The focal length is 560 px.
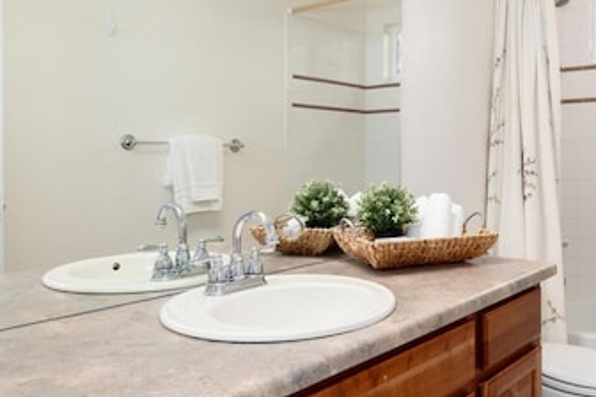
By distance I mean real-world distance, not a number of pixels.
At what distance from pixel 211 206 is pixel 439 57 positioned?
1.22 meters

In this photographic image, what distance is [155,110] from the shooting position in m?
1.36

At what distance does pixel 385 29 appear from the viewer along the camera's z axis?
6.44 ft

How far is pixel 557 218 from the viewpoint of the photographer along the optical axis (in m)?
2.31

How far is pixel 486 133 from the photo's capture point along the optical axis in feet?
8.14

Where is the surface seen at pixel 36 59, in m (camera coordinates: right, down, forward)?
(-0.49, -0.27, 1.18)

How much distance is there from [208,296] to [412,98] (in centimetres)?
120

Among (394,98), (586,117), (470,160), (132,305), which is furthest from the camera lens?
(586,117)

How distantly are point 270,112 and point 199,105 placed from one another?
23cm

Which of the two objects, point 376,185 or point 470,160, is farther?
point 470,160

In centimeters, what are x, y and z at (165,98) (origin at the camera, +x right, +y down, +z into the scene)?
(-30, -24, 138)

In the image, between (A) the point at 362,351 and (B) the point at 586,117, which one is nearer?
(A) the point at 362,351

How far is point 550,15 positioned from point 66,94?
1975 millimetres

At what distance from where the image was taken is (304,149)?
68.0 inches

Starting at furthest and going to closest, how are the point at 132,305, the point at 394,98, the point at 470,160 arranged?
the point at 470,160 → the point at 394,98 → the point at 132,305

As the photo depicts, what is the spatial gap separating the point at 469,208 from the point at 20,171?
1.80m

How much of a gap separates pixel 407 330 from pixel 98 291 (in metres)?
0.67

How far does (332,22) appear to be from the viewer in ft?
5.85

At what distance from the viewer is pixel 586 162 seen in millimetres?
2975

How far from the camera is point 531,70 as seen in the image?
7.60ft

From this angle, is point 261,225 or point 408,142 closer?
point 261,225

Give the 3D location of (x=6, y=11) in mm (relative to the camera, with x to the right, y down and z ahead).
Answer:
(-529, -350, 1135)

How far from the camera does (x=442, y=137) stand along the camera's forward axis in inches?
88.5
